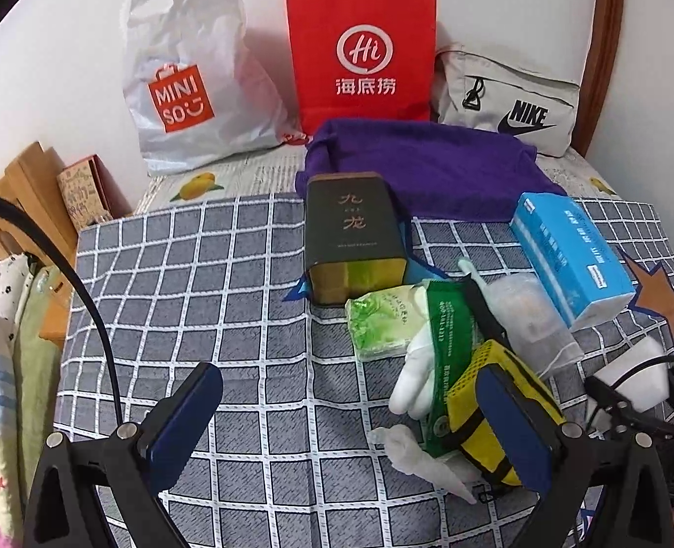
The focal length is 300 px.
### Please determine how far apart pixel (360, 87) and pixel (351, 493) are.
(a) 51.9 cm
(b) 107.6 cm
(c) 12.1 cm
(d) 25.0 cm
a

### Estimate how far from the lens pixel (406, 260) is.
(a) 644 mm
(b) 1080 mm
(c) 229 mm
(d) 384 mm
c

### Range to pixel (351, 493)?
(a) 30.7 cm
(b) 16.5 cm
b

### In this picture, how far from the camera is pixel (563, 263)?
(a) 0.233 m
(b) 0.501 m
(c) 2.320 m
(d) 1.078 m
a

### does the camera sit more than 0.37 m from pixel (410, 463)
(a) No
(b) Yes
a

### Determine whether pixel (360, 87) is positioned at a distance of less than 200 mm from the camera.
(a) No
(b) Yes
a

